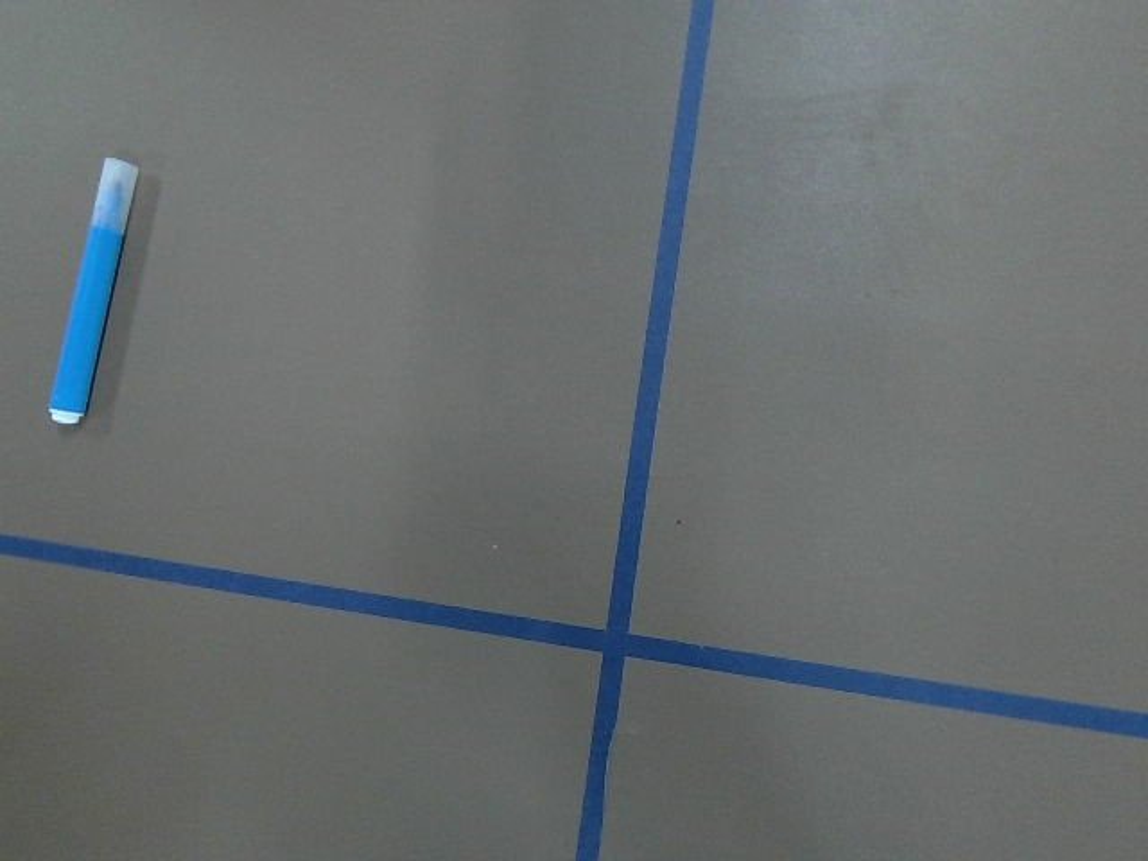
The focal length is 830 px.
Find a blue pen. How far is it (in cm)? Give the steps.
Pixel: (117, 180)
Endpoints: (65, 422), (122, 162)
Apparent size = sqrt((122 - 65)**2 + (422 - 162)**2) = 266 px
Real size ~ 13.2 cm
Depth = focal length * real size / apparent size = 830 * 13.2 / 266 = 41.2 cm
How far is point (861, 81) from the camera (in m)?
0.374
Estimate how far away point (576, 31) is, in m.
0.395
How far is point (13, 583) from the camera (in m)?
0.414
